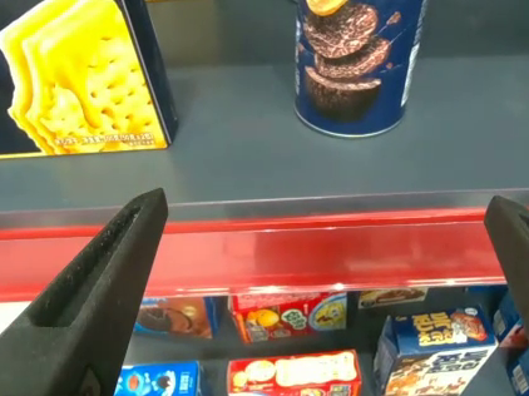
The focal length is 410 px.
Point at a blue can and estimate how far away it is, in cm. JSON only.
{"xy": [359, 35], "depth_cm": 19.7}
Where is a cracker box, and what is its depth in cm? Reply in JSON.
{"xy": [436, 346], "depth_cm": 38.0}
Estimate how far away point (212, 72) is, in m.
0.28
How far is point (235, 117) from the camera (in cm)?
25.4
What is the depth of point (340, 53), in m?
0.20
